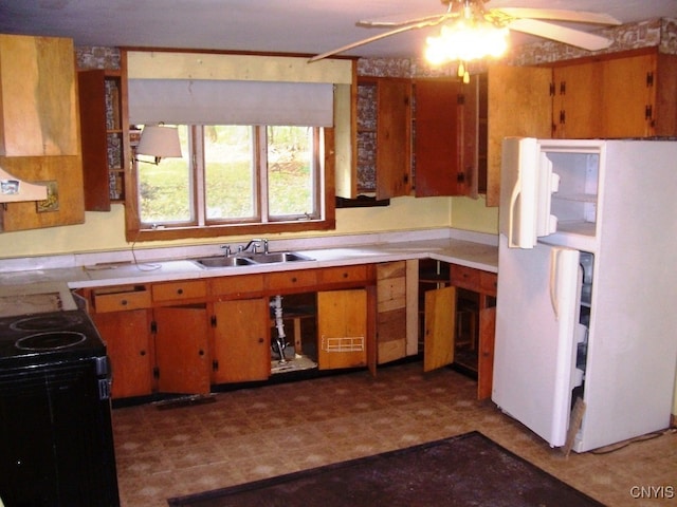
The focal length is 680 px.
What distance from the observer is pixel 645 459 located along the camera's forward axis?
3529 mm

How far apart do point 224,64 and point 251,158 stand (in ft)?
2.29

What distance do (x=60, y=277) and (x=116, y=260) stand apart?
1.66 feet

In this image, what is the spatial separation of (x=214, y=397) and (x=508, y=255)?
81.8 inches

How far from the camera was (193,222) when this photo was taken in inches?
189

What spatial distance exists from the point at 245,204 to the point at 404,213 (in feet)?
4.46

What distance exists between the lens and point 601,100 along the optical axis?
402cm

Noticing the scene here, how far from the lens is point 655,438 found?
12.3 feet

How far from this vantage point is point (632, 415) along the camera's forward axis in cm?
370

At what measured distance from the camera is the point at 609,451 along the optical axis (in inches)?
143

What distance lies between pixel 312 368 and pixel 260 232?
105 centimetres

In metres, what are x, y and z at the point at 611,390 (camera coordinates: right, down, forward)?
(1.45, 0.72, 3.60)

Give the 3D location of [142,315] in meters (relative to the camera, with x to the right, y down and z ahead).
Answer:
(-1.20, 0.38, 4.17)

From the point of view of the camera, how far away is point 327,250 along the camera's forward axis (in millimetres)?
5043

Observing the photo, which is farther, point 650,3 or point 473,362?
point 473,362

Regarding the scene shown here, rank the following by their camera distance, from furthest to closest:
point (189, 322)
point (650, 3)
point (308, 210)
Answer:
point (308, 210)
point (189, 322)
point (650, 3)

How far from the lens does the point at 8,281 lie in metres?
4.03

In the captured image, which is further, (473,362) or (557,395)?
(473,362)

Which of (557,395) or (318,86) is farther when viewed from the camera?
(318,86)

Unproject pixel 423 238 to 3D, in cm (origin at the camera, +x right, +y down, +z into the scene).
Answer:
(70, -13, 560)

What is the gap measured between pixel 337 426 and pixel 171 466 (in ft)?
3.24

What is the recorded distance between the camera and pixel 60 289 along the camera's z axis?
3762 millimetres

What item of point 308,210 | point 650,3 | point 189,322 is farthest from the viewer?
point 308,210
